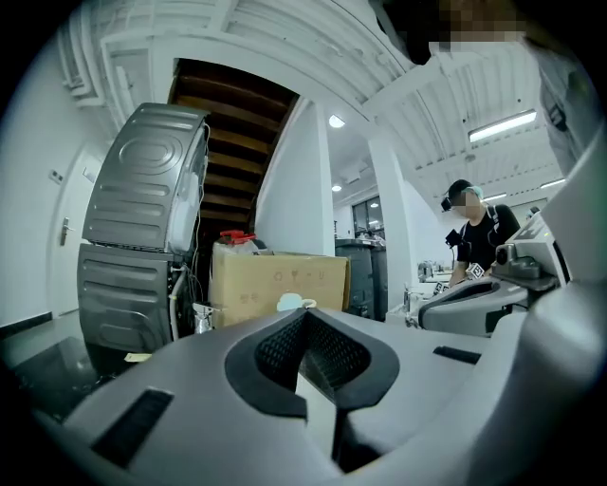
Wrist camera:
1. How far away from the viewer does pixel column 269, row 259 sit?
Its depth is about 44.6 cm.
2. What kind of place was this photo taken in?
An indoor room with white walls
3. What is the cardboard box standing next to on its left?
It is standing next to two stacked grey appliances that look like laundry machines.
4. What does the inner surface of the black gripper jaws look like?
It has a fine, grid-like texture of small dimples.
